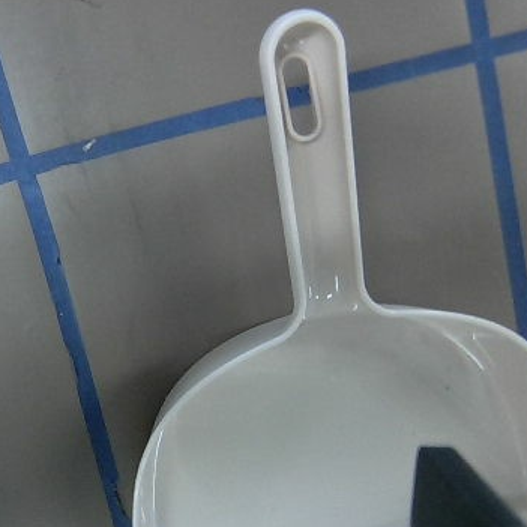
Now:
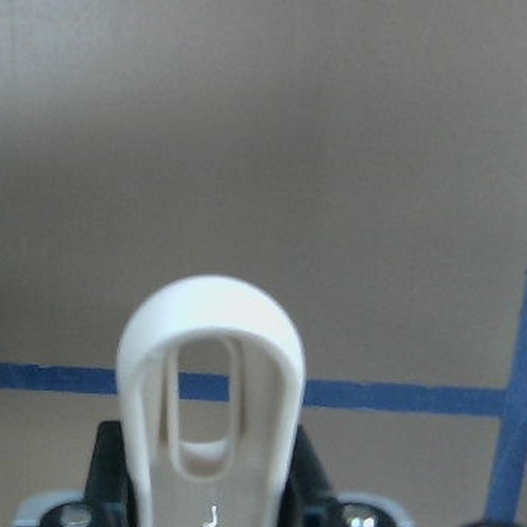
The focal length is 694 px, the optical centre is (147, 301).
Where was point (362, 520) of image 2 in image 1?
on the gripper
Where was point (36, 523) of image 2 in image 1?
on the gripper
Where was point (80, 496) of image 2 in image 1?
on the gripper
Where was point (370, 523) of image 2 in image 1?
on the gripper
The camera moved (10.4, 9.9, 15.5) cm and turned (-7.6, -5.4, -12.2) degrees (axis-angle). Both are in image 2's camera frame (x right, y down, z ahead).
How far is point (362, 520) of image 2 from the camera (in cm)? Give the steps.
Match in image 1: it moves with the camera, so can't triangulate
Estimated depth ≈ 10.4 cm
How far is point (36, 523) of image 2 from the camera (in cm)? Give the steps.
Match in image 1: it moves with the camera, so can't triangulate
Estimated depth ≈ 10.9 cm
